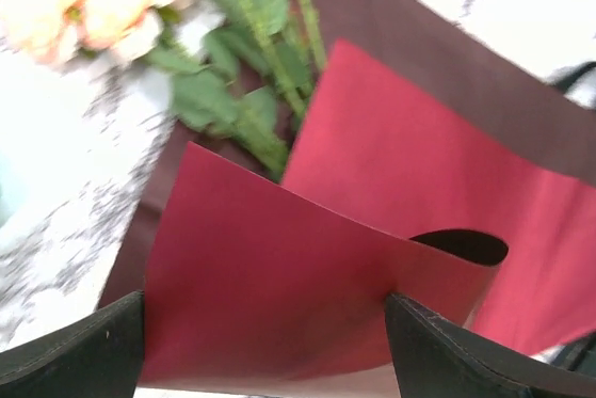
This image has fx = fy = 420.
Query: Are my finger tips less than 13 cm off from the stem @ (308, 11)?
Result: Nope.
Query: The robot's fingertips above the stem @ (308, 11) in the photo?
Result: Nope.
